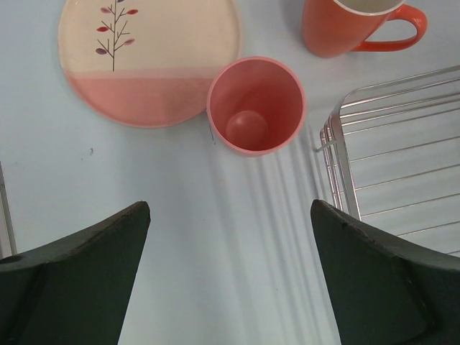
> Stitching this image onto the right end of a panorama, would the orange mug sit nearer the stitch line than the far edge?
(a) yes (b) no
b
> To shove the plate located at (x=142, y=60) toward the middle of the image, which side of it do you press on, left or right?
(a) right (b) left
b
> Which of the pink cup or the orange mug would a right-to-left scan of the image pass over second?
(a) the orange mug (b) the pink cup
b
